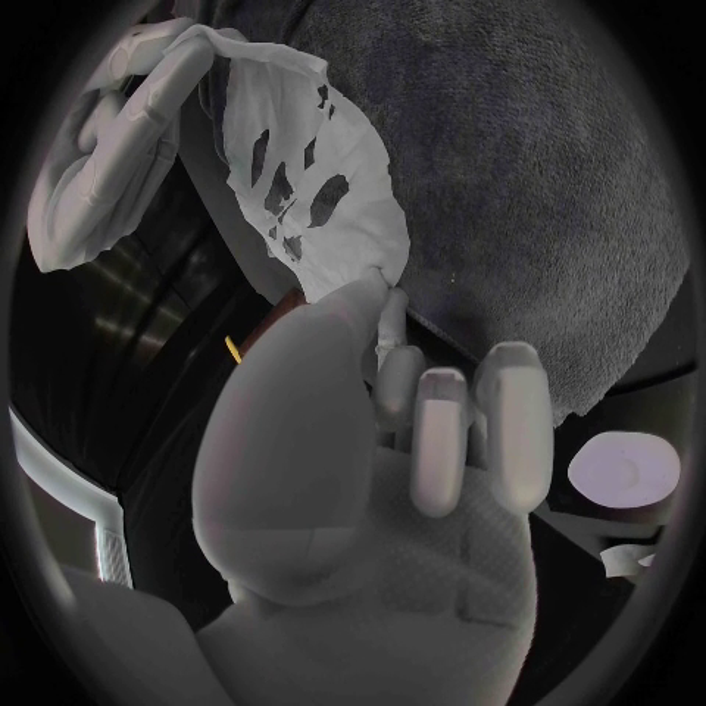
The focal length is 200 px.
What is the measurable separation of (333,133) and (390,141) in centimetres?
3.3

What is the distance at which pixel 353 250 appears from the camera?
12.4 cm

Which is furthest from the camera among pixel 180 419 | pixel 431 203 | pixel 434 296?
pixel 180 419

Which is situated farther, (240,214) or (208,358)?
(208,358)

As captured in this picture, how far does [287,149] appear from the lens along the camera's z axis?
0.325 feet

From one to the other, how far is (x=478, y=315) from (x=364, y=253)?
0.07m

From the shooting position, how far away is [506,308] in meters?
0.07

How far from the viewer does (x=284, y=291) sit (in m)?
0.32

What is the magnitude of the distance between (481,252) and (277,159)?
0.459ft

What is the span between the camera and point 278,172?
0.390 feet

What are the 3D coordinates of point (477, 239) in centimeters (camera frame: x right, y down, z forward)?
(4.9, -3.7, 6.6)

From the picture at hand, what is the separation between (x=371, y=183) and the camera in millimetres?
84

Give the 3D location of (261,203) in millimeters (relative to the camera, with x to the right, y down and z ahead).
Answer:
(-92, -117, 161)

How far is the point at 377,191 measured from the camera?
85 mm

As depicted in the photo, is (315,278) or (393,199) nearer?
(393,199)

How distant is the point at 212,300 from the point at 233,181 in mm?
922

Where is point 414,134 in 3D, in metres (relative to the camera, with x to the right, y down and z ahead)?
(0.022, -0.066, 0.056)

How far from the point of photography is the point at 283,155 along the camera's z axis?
0.343 feet

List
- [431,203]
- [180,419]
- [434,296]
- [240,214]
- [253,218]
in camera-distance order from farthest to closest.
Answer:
[180,419] > [240,214] > [253,218] > [434,296] > [431,203]

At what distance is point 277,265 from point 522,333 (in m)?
0.29

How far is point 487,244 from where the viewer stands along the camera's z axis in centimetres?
6.5

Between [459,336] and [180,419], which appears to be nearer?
[459,336]

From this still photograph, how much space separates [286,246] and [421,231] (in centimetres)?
15.2
